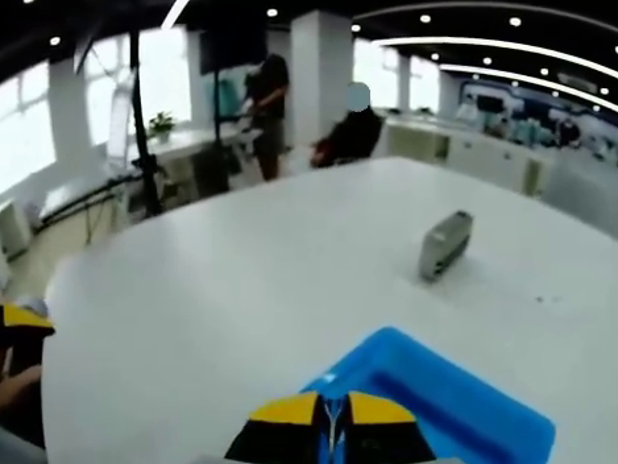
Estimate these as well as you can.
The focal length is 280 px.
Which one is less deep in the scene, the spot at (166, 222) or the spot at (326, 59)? spot at (166, 222)
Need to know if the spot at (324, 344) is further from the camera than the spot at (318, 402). yes
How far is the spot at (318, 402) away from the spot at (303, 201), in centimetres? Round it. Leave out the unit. 54
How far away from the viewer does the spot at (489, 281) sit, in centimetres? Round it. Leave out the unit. 33
